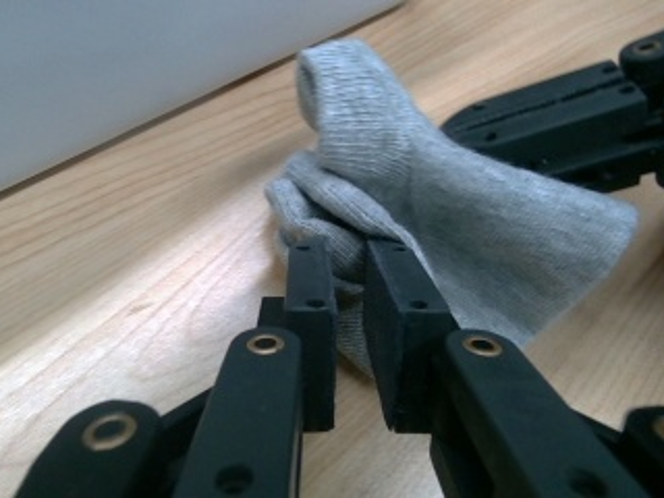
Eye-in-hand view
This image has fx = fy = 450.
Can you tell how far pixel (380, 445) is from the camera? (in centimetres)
Looks like 10.7 cm.

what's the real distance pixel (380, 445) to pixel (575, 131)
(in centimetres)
It comes to 8.2 cm.

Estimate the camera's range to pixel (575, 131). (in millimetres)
Pixel (575, 131) sits about 96 mm away.

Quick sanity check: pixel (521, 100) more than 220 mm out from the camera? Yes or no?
no

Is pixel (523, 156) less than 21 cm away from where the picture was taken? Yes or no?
yes

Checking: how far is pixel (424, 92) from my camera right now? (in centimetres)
Close to 19.0 cm.

